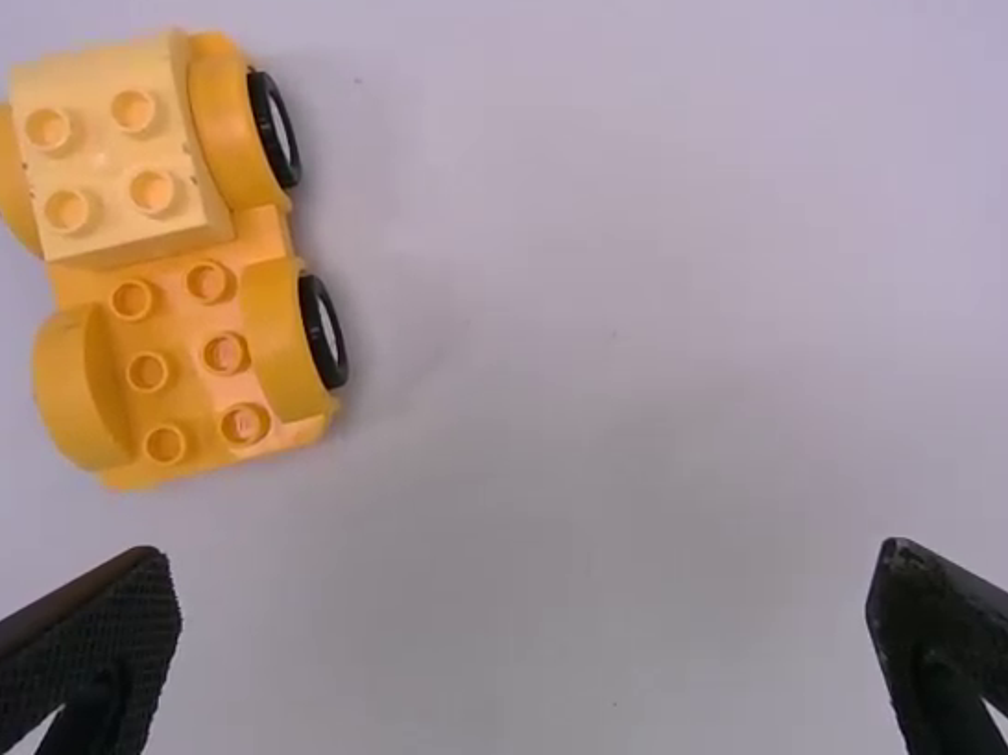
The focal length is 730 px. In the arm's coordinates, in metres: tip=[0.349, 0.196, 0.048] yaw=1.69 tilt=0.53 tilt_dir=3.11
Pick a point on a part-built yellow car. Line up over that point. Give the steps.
Part-built yellow car: pixel (180, 359)
Going straight down, the gripper lands at: (492, 485)
Gap right in the picture ≈ -0.068 m
Gap up in the picture ≈ 0.031 m
Picture right, in the arm's axes = (cos(yaw), sin(yaw)) = (cos(1.69), sin(1.69)) = (-0.119, 0.993)
Picture up, in the arm's axes = (-sin(yaw), cos(yaw)) = (-0.993, -0.119)
Move = gap right × picture right + gap up × picture up = -0.068 × (-0.119, 0.993) + 0.031 × (-0.993, -0.119) = (-0.023, -0.071) m
Target = tip + move = (0.349, 0.196) + (-0.023, -0.071) = (0.326, 0.125) m
Distance to move = √((-0.023)² + (-0.071)²) = 0.075 m
Lined up already (within 0.02 m)? 0.075 ≥ 0.02, so no
